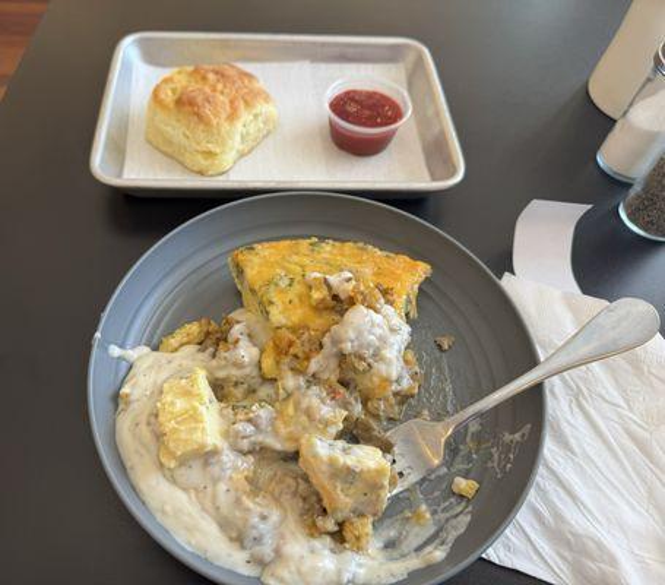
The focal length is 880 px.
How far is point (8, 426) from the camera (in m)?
0.45
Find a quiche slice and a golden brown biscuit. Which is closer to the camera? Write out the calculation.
Quiche slice: at (322, 281), depth ≈ 46.4 cm
Golden brown biscuit: at (209, 116), depth ≈ 53.9 cm
Compare the depths: 46.4 < 53.9
Answer: quiche slice
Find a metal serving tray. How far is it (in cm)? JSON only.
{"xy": [275, 53], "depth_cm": 62.6}
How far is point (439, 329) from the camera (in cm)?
48.8
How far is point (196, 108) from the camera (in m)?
0.54
